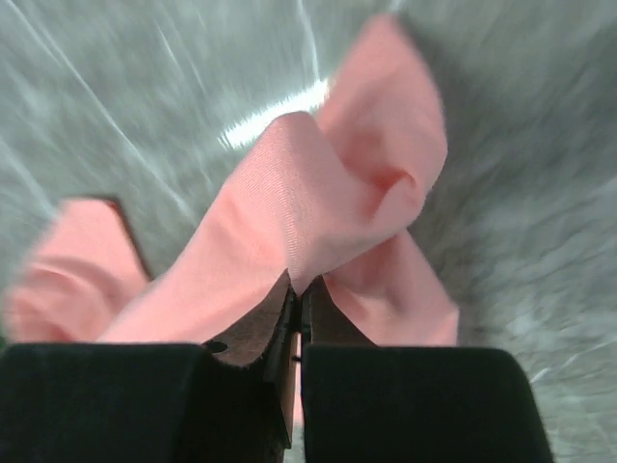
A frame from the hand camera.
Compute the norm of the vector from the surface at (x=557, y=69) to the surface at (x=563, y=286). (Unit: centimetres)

9.3

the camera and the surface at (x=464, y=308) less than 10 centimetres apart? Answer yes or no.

no

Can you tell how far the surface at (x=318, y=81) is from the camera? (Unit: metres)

0.168

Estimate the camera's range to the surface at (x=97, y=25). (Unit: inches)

7.7

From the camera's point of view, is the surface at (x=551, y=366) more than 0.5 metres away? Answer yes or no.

no

